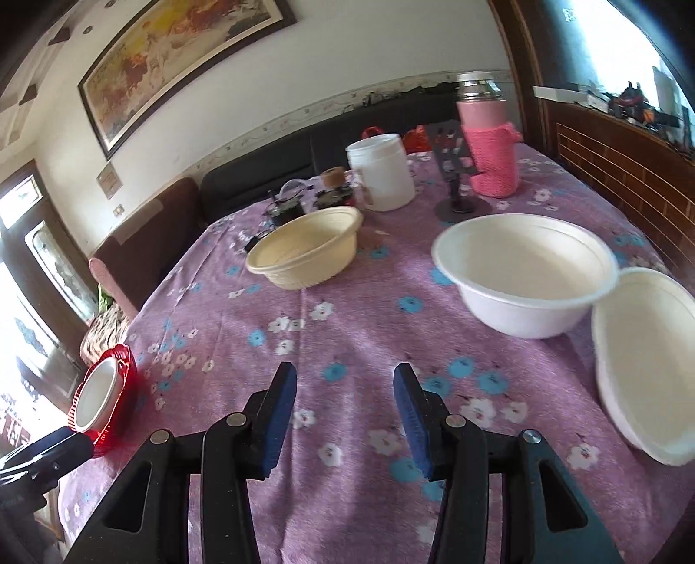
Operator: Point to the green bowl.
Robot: no green bowl in view
Operator: Find the pink flask. Give the pixel, then the depth in m.
Robot: [488, 142], 0.267m
Operator: Could you estimate how far the white jar at [383, 172] is from the camera? Measure in m. Number only.
Robot: 0.349
Operator: Checking: how far is the phone stand at [456, 174] from the spot at [134, 199]? Measure in m. Number only.
Robot: 2.585
Operator: Give the pixel coordinates of a white bowl.
Robot: [524, 278]
